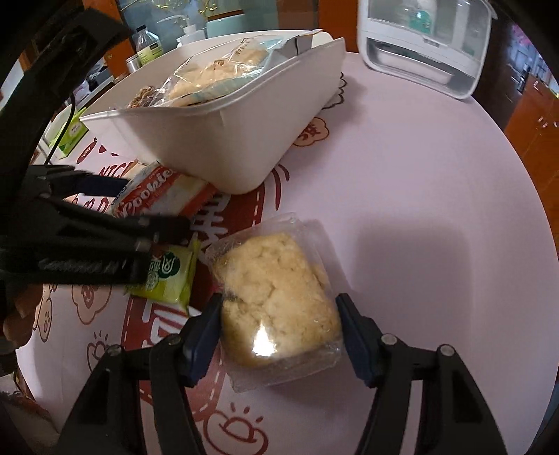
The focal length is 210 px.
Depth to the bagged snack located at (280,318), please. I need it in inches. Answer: Estimated at 4 in.
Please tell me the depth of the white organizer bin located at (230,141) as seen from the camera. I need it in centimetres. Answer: Roughly 11 cm.
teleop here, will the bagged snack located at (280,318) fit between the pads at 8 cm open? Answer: yes
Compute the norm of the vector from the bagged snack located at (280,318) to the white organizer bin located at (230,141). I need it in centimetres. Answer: Approximately 10 cm.
